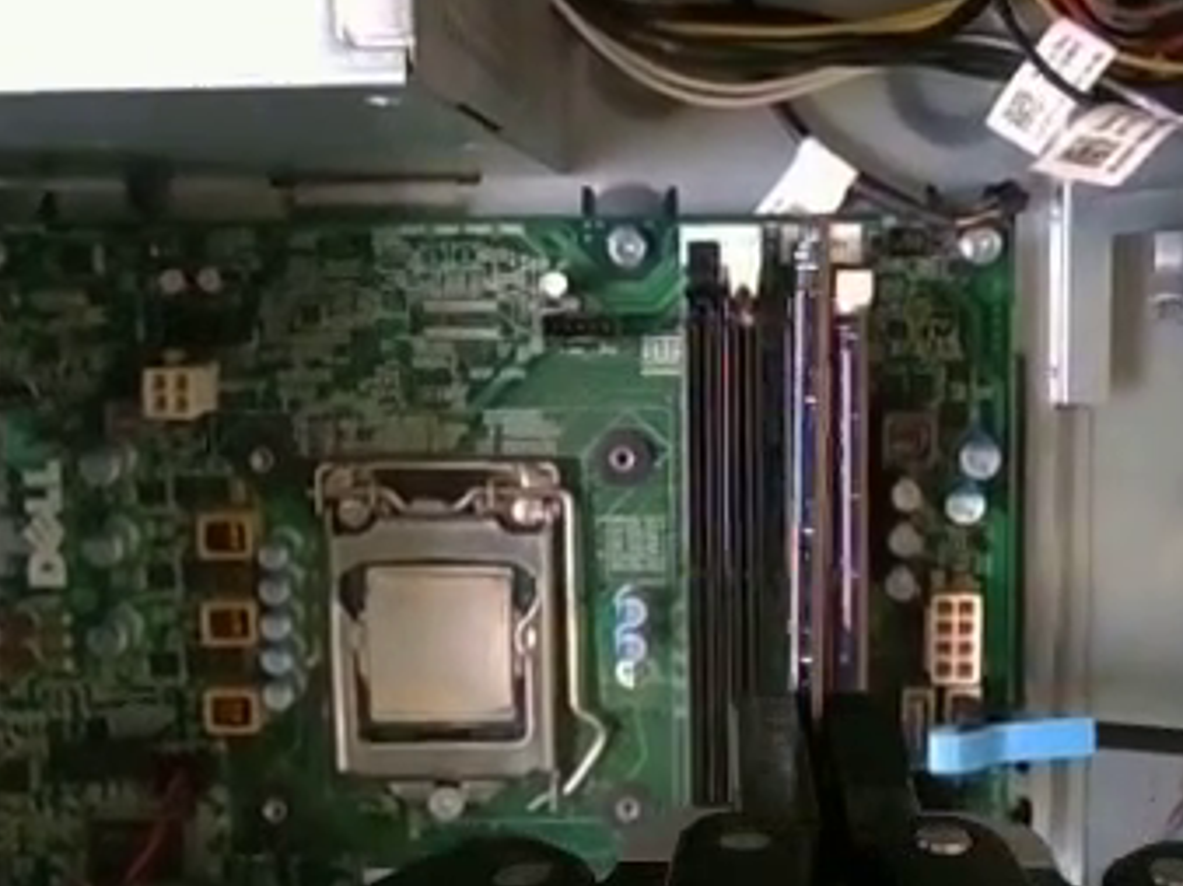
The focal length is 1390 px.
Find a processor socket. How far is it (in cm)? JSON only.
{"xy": [453, 618], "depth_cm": 28.5}
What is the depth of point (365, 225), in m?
0.284
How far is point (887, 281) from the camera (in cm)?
28.4
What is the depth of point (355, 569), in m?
0.284
